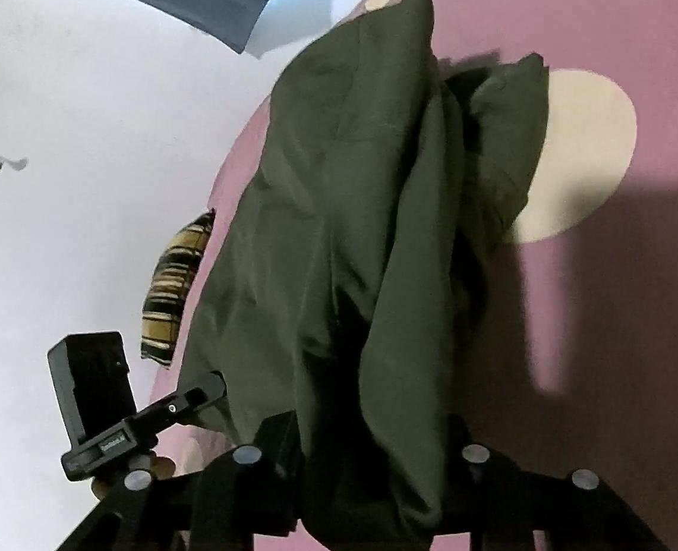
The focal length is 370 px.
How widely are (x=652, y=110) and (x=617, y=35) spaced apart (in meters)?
0.05

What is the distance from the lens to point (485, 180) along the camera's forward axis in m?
0.14

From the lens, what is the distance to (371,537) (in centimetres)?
6.8

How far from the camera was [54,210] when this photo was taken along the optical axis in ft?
3.32

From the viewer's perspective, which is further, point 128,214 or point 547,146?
point 128,214

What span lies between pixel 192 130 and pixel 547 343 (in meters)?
1.33

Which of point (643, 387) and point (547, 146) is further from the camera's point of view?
point (547, 146)

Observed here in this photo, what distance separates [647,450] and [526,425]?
4.2cm

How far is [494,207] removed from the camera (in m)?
0.14

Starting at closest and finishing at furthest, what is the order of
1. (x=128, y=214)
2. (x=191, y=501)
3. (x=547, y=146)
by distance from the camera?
(x=191, y=501)
(x=547, y=146)
(x=128, y=214)

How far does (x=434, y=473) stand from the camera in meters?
0.07

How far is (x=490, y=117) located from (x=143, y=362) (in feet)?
4.32

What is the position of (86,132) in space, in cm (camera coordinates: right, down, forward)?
(-95.1, -54.5, 106.9)

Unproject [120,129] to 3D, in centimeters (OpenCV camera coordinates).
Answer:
(-83.0, -55.5, 113.9)

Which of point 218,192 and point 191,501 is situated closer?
point 191,501

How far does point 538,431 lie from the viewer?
95 millimetres

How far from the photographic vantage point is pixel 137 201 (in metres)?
1.19

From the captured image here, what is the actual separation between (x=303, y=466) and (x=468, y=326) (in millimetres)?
86

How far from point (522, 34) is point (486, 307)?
156 millimetres

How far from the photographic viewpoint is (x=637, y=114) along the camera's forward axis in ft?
0.29

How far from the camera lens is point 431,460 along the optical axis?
7.0cm

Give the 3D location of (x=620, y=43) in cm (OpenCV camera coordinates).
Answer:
(11.6, -10.2, 9.8)

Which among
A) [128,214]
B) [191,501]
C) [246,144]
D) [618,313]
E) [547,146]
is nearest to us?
[191,501]
